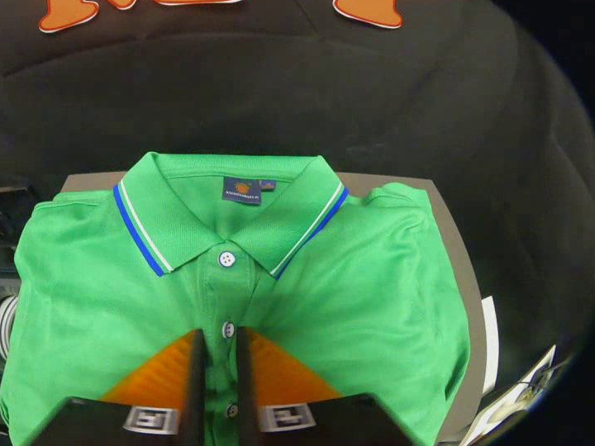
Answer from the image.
A straight line from the folded green polo shirt at <345, 294> to pixel <211, 279> would be 3.5 inches long.
From where the picture was taken, the folded green polo shirt at <345, 294> is about 6.9 inches away.
Depth-wise, pixel <364, 78> exceeds pixel <313, 306> by 14.1 inches.
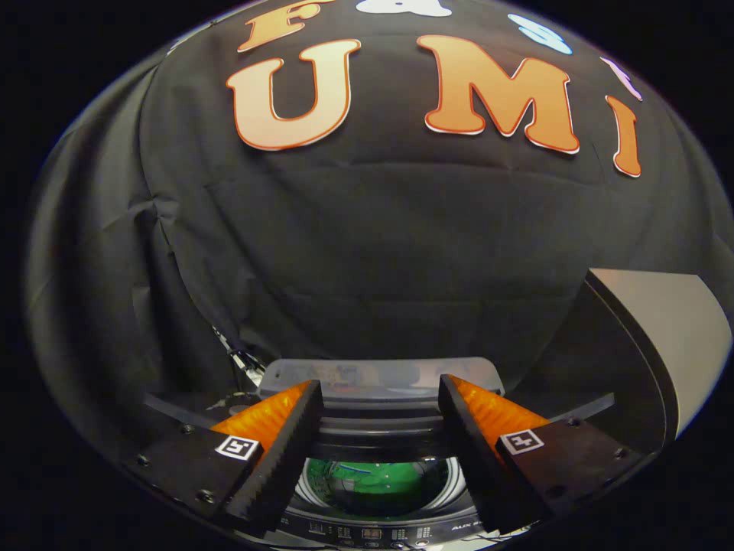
A straight line from pixel <455, 254> to pixel <533, 233> would be 8.5 inches long.
From where the picture was taken, pixel <455, 254> is about 22.2 inches away.
Depth-wise, pixel <533, 233> exceeds pixel <486, 145> by 4.0 inches.
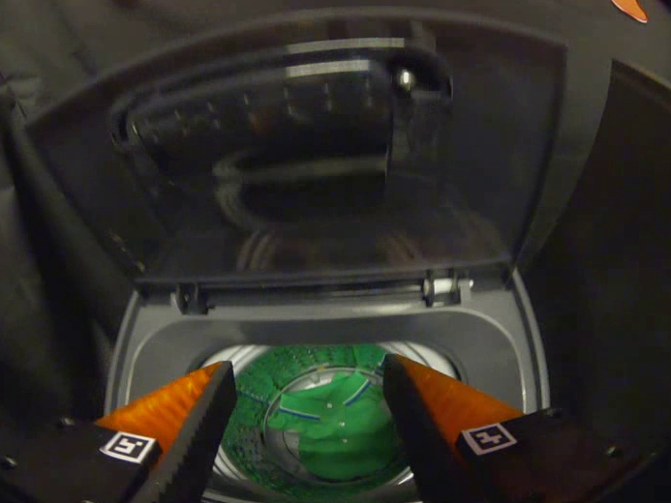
A straight line from the top-loading washing machine at <503, 337> to pixel <518, 318> would be 1.7 inches long.
From where the picture was taken, the top-loading washing machine at <503, 337> is about 9.1 inches away.
